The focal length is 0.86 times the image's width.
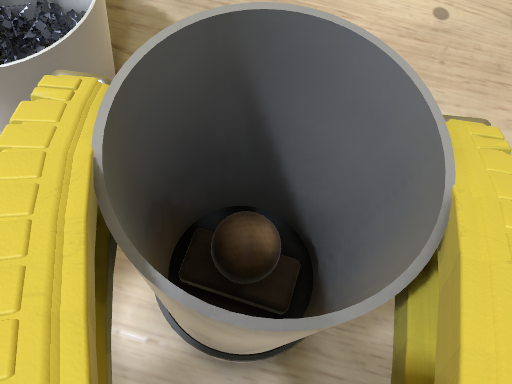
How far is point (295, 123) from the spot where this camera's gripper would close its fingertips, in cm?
3.6

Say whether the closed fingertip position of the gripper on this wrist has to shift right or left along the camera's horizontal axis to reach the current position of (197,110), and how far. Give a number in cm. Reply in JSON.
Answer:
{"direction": "left", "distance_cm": 2.5}

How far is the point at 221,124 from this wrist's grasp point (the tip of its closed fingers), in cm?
3.9

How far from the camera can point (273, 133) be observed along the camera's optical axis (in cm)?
18.8

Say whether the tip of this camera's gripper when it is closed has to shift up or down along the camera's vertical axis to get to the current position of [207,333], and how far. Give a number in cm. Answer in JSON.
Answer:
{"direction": "down", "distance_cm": 5.5}

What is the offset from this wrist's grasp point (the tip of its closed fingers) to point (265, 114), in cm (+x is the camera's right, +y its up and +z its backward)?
(0.0, 1.9, -2.9)

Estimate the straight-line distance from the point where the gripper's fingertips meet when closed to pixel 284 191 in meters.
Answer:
0.092

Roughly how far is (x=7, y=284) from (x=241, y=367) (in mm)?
193

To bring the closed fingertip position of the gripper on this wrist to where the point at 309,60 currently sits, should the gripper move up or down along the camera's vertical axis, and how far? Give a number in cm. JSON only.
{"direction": "up", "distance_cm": 3.1}

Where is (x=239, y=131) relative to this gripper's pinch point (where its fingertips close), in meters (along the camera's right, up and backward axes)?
(-0.011, 0.014, -0.040)

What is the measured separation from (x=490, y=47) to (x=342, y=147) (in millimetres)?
246

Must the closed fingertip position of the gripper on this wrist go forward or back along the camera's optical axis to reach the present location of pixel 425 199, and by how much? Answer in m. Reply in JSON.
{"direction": "back", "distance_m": 0.028}

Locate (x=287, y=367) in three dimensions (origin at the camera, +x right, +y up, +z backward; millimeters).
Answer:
(17, -96, -244)

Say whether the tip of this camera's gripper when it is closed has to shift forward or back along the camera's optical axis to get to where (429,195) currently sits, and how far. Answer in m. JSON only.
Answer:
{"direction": "back", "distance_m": 0.030}

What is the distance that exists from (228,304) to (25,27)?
23.0 cm

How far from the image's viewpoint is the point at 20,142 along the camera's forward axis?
0.327 ft

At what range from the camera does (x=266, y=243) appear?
7.42 inches

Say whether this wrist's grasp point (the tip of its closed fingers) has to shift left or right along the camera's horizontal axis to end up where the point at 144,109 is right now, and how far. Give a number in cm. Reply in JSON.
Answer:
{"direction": "left", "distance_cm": 3.7}

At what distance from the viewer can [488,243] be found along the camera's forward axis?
0.301 feet

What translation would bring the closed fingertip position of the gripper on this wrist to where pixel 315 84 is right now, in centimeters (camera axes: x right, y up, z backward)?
(1.7, 2.5, -0.4)
